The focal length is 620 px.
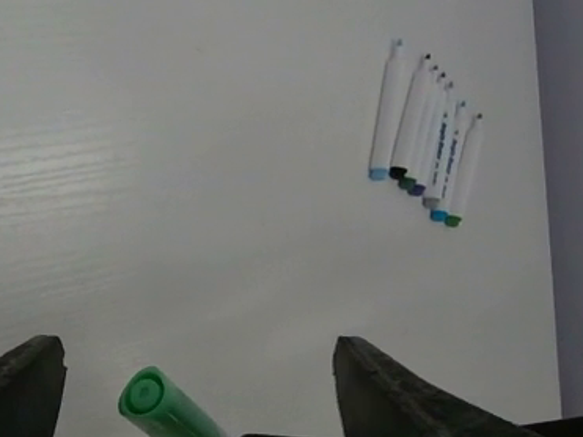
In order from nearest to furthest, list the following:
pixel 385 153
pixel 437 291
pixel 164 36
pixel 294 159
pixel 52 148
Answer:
pixel 52 148
pixel 164 36
pixel 294 159
pixel 385 153
pixel 437 291

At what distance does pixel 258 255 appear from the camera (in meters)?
0.378

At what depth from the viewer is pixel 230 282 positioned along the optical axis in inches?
14.16

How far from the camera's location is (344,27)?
17.61 inches

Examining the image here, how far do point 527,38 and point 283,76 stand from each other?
36.4 cm

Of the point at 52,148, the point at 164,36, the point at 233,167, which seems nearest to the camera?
the point at 52,148

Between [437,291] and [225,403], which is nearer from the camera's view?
[225,403]

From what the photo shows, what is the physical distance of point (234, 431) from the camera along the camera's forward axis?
35.7cm

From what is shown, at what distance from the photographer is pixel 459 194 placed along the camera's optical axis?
1.796 feet

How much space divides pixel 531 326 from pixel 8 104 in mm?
565

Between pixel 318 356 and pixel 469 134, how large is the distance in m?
0.262

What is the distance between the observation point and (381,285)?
0.469 metres

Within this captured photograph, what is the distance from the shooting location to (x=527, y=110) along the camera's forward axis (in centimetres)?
65.8

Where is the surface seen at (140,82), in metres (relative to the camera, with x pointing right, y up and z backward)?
(-0.079, 0.071, -0.322)

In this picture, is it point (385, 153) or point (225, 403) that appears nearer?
point (225, 403)

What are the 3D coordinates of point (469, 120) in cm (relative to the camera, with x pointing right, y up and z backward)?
(15.3, 8.4, -56.8)

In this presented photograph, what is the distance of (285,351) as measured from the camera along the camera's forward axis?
39.1cm

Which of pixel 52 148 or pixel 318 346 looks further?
pixel 318 346

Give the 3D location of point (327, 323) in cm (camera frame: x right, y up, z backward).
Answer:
(2.4, -7.2, -42.2)

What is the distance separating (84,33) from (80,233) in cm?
9.7

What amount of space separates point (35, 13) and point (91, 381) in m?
0.177

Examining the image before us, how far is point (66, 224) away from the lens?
0.286m
